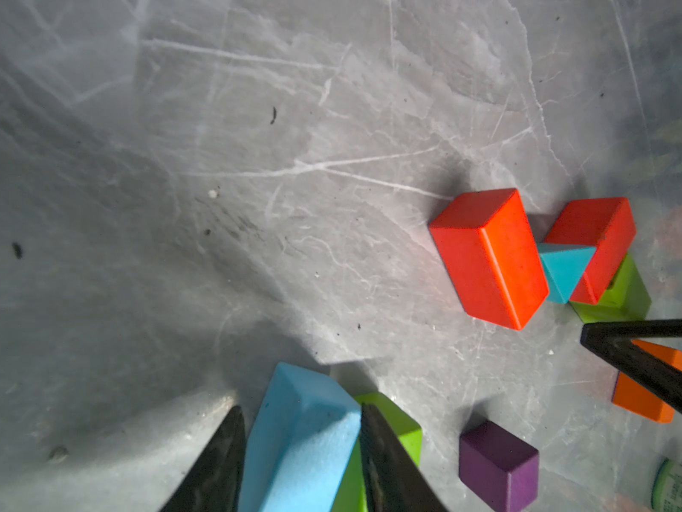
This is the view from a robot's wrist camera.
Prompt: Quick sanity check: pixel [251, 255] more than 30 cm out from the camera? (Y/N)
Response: N

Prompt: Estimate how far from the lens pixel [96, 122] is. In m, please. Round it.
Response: 0.08 m

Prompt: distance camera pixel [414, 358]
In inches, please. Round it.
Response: 6 in

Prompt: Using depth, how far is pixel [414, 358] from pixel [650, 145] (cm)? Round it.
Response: 29 cm

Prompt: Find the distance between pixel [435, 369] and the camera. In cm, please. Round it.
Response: 17 cm

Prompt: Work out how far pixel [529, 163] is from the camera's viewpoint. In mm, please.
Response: 191 mm

